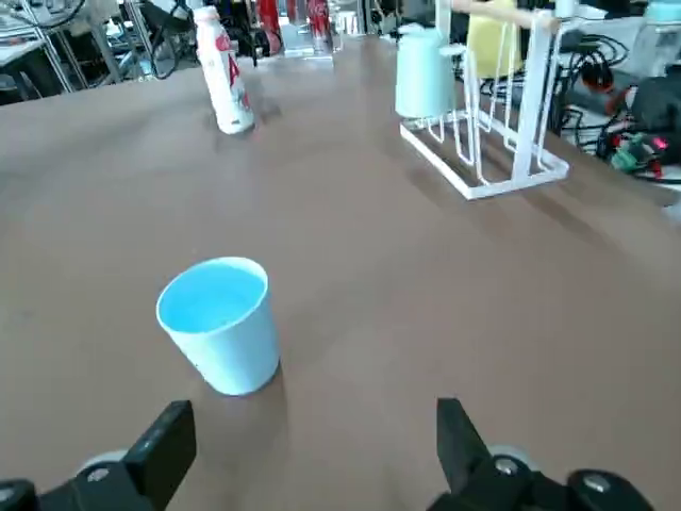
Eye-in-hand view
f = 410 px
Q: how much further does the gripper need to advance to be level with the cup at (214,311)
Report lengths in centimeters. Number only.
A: 17.2
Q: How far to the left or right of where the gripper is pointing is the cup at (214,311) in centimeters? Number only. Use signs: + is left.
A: 9.4
